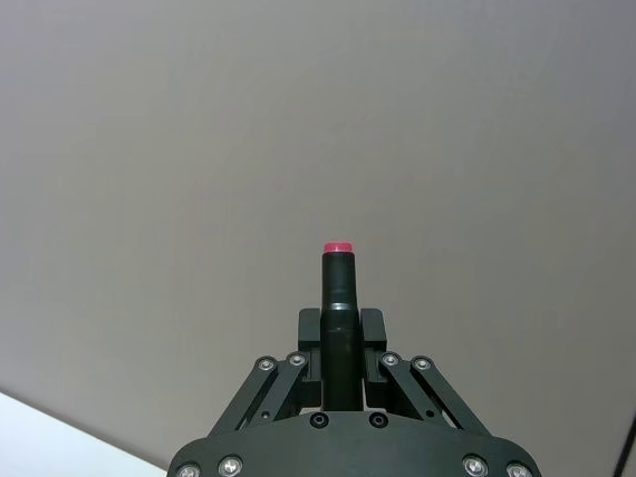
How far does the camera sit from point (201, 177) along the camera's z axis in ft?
1.023

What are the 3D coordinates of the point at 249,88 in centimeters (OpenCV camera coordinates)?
(-4.5, -9.9, 28.5)

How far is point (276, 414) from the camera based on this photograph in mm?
137

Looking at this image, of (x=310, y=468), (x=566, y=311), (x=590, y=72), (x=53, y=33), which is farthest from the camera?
(x=53, y=33)

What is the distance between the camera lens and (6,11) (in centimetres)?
34.1

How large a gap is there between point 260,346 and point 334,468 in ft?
0.718

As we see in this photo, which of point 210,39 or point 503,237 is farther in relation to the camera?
point 210,39

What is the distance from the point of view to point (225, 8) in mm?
279

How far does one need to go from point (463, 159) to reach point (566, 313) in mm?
105

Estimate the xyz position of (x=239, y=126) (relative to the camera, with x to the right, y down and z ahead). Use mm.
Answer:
(-53, -76, 293)

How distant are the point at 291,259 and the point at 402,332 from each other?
8.8cm

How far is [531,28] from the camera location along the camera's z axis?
22.3 centimetres

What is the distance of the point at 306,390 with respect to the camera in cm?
15.0

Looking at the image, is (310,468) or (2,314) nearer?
(310,468)

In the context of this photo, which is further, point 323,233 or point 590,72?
point 323,233

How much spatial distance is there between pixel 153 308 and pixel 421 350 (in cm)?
21.1

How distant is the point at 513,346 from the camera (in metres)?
0.263

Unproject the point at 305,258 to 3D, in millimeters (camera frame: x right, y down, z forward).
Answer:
(-9, 13, 297)

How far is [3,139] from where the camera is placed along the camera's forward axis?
37.1cm

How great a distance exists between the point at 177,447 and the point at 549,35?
400mm

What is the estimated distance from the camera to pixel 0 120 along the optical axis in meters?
0.368

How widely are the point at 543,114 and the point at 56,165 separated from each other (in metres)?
0.359

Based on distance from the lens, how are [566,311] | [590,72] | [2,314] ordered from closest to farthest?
[590,72] → [566,311] → [2,314]
